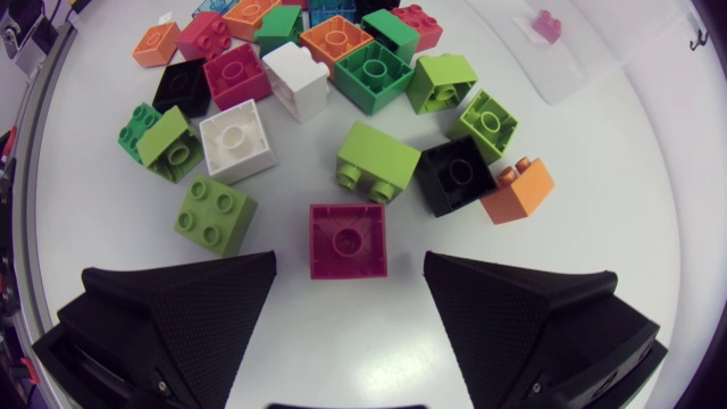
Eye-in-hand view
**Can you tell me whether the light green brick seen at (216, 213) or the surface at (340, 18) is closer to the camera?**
light green brick seen at (216, 213)

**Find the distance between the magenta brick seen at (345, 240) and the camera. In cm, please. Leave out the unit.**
11.2

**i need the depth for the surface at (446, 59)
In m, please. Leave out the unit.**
0.123

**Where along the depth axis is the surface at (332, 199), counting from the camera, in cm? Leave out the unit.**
13.2

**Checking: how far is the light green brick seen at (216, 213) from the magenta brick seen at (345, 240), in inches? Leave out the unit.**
2.4

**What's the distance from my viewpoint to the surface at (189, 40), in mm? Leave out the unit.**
116

